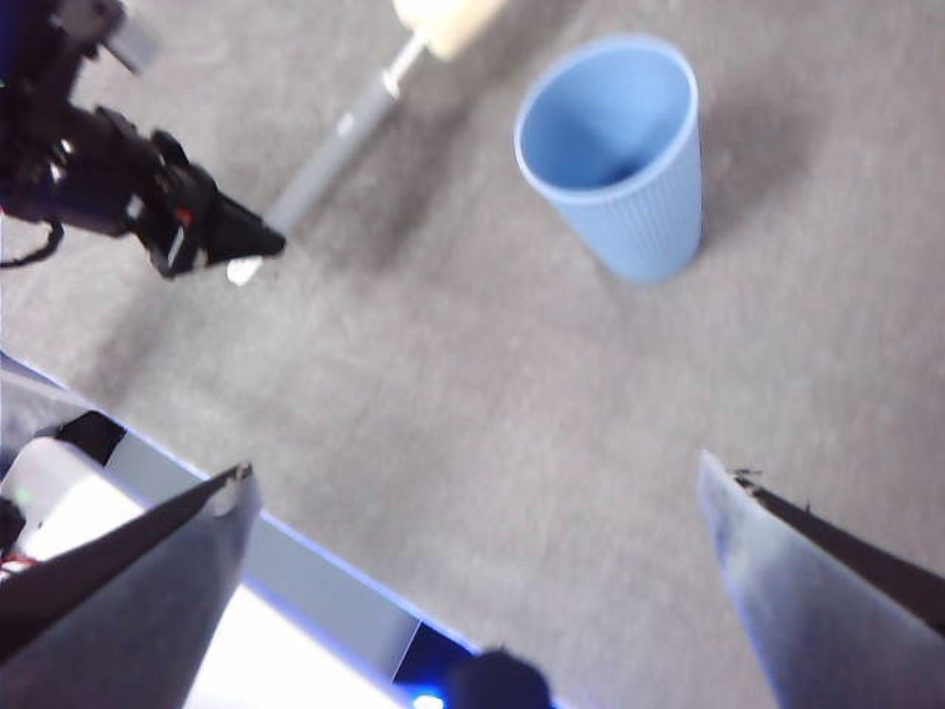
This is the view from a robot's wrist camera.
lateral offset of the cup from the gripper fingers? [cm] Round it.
Right: 7 centimeters.
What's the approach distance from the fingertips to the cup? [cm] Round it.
About 27 centimeters.
